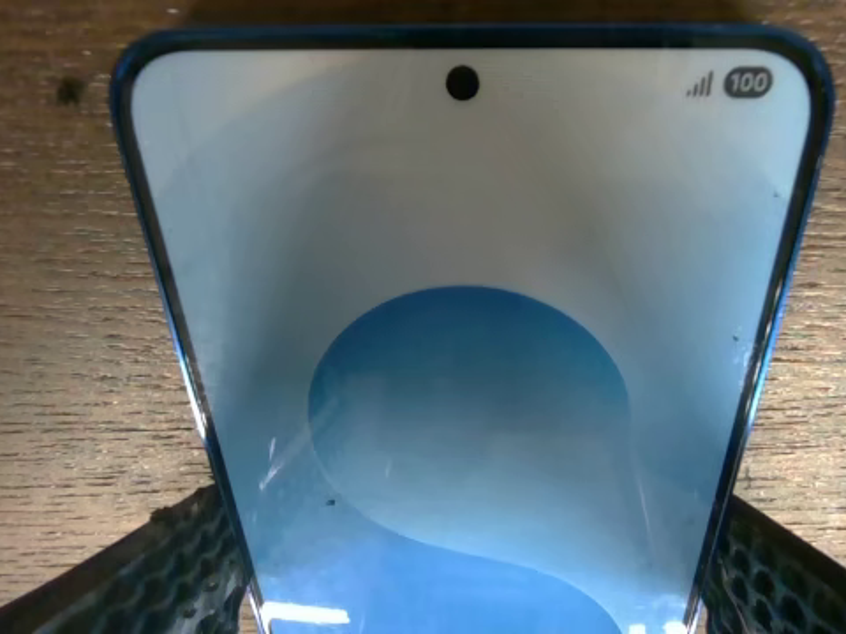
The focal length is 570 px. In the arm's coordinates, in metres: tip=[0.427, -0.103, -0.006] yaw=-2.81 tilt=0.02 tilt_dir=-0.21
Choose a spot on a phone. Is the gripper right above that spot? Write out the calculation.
Phone: at (473, 213)
Where the gripper would land: (478, 520)
Gap right in the image ≈ 0.000 m
Gap up in the image ≈ 0.054 m
Image right, in the arm's axes = (cos(yaw), sin(yaw)) = (cos(-2.81), sin(-2.81)) = (-0.946, -0.326)
Image up, in the arm's axes = (-sin(yaw), cos(yaw)) = (0.326, -0.946)
Move = gap right × image right + gap up × image up = 0.000 × (-0.946, -0.326) + 0.054 × (0.326, -0.946) = (0.018, -0.051) m
Goal = tip + move = (0.427, -0.103) + (0.018, -0.051) = (0.445, -0.154) m
Length of the move = √(0.018² + (-0.051)²) = 0.054 m
Lined up (within 0.02 m)? 0.054 ≥ 0.02, so no
